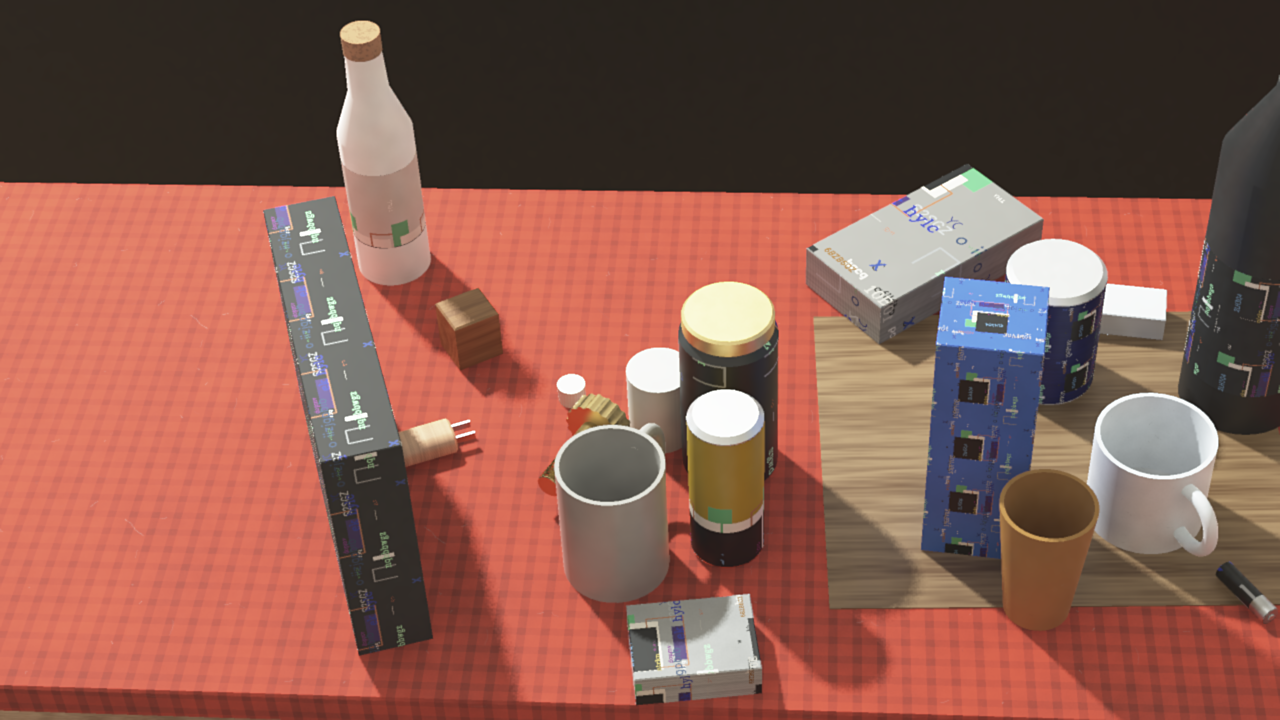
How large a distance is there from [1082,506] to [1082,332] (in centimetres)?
18.7

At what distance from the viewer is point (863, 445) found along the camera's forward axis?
165.3 centimetres

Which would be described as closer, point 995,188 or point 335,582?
point 335,582

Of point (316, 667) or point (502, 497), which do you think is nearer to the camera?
point (316, 667)

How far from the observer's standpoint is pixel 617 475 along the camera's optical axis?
1.569 meters

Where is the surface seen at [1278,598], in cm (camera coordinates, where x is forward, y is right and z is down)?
(153.1, 44.5, 16.6)

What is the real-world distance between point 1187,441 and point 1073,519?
0.139m

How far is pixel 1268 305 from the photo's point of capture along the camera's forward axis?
1556 mm

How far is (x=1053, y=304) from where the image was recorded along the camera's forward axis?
1.602 meters

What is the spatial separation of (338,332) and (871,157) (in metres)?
0.857

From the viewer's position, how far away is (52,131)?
2245 millimetres

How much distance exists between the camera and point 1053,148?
2.173 m

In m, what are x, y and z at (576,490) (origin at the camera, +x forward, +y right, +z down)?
(1.562, -0.045, 0.093)

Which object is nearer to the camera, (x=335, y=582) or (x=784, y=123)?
(x=335, y=582)

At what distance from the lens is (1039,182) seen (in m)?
2.203

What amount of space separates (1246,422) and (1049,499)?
22.6 cm

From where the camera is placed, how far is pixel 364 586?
148.0cm
